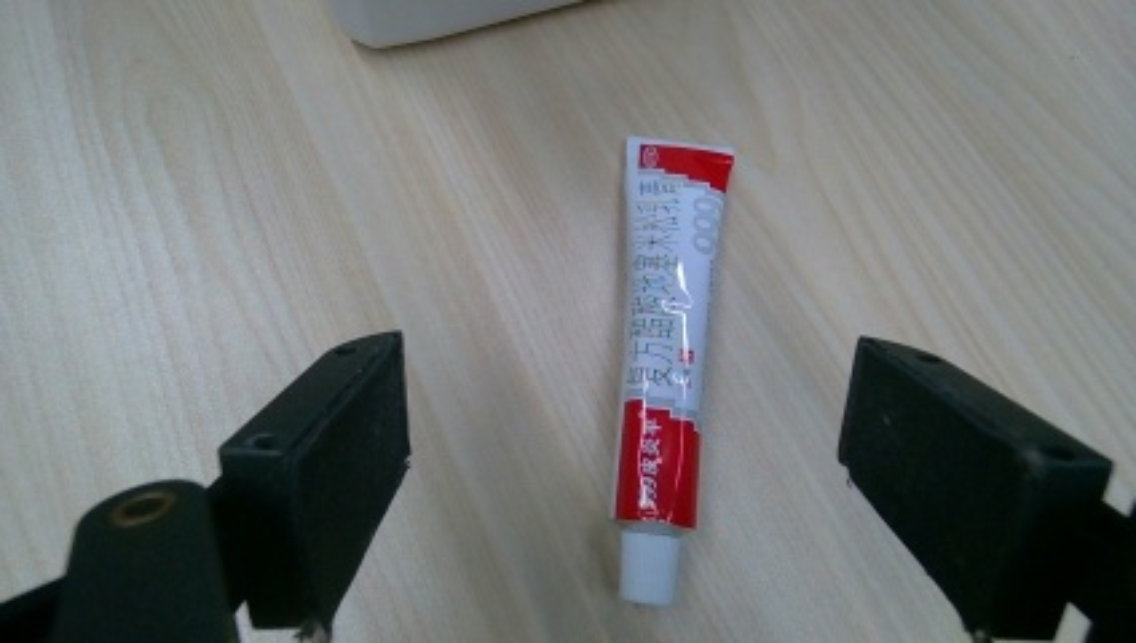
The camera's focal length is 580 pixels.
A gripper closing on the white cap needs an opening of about 1.3 cm.
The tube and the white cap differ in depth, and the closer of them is the white cap.
